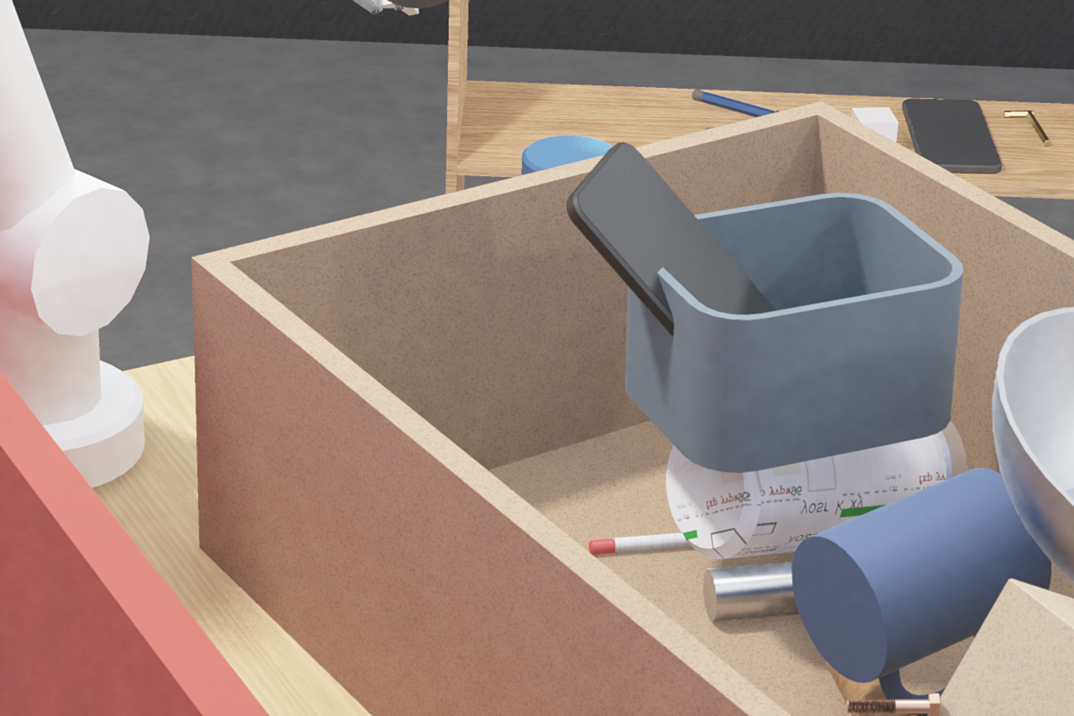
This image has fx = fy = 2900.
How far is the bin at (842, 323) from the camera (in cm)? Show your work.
Actual size ≈ 16.9 cm
Opposite edges: (626, 359), (960, 304)
Apparent size = √((960 - 626)² + (359 - 304)²) = 338 px
Depth = focal length · actual size / apparent size = 2900 · 16.9 / 338 = 145.0 cm
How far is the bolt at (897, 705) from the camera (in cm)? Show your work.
Actual size ≈ 3.9 cm
Opposite edges: (847, 705), (941, 705)
Apparent size = 941 - 847 = 94 px
Depth = focal length · actual size / apparent size = 2900 · 3.9 / 94 = 120.3 cm
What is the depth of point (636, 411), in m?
1.64
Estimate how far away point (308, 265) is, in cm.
146.8
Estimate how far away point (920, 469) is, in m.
1.50
